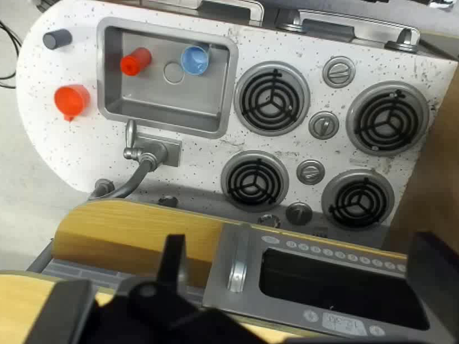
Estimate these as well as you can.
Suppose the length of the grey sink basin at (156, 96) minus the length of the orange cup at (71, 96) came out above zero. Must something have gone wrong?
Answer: no
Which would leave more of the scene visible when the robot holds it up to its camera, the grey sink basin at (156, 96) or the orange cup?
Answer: the orange cup
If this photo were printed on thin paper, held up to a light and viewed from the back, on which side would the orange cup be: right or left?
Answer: right
